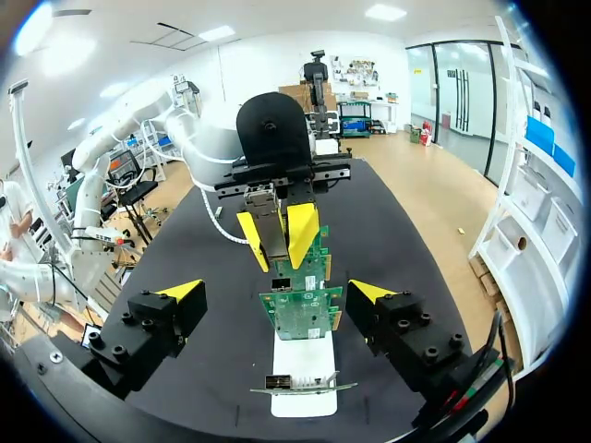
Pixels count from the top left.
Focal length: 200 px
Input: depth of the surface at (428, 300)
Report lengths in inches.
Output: Approximately 8.9 inches.
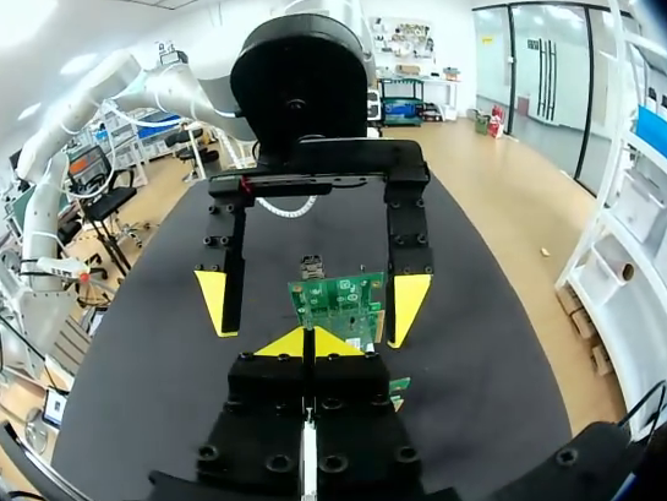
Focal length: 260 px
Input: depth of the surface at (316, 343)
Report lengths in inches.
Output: Approximately 3.8 inches.
